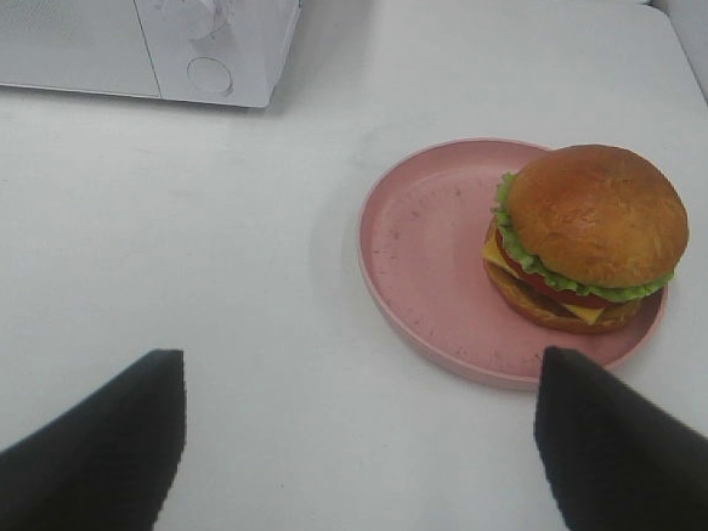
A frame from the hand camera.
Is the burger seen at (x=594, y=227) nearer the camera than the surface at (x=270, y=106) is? yes
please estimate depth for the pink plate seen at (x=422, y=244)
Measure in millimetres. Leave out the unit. 427
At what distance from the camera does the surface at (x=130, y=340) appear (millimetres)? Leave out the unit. 379
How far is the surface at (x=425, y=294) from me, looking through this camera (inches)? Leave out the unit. 15.8
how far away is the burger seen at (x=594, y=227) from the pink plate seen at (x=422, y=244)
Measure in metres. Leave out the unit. 0.128
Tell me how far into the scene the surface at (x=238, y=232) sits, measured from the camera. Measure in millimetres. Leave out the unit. 433
